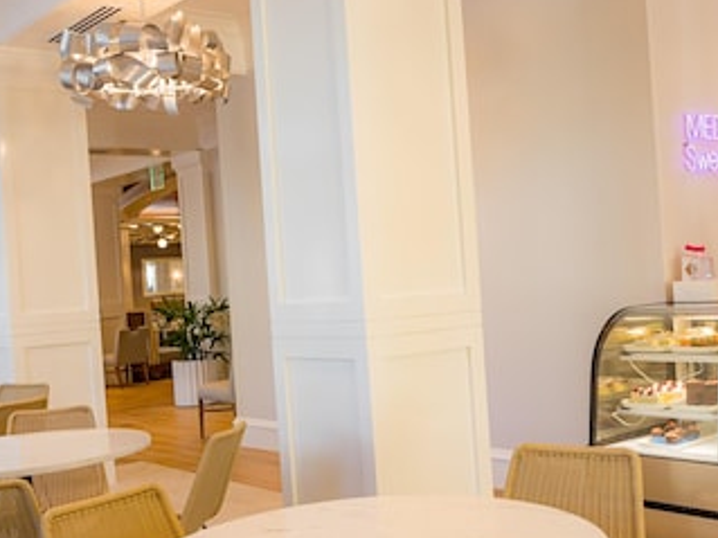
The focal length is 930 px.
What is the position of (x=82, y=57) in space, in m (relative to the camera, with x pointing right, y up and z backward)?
(-1.35, 1.03, -4.59)

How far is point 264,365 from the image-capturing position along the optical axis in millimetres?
8169

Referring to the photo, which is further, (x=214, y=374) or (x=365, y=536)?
(x=214, y=374)

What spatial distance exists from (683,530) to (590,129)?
88.9 inches

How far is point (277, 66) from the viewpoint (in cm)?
378

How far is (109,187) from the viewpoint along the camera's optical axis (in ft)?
53.2

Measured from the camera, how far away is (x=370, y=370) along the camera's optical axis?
3.44 metres

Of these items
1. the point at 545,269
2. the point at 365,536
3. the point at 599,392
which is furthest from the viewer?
the point at 545,269

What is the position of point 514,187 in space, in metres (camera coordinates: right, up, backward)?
(0.95, 0.49, -5.62)

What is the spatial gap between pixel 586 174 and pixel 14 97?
398 centimetres

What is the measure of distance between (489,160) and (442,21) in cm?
204

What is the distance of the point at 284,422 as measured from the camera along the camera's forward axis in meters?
3.75

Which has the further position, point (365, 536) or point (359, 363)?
point (359, 363)

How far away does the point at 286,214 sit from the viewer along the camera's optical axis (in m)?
3.77

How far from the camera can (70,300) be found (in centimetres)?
682

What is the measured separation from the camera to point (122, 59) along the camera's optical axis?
453 cm

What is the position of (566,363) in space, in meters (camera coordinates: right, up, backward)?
(1.22, -0.56, -5.38)

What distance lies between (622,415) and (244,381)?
454 centimetres

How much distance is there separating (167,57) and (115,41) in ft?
0.81

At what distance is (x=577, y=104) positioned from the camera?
528 cm

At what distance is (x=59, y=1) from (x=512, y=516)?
4.61 metres

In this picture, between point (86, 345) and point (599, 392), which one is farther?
point (86, 345)

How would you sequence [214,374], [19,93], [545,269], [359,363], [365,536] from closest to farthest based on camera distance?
[365,536]
[359,363]
[545,269]
[19,93]
[214,374]
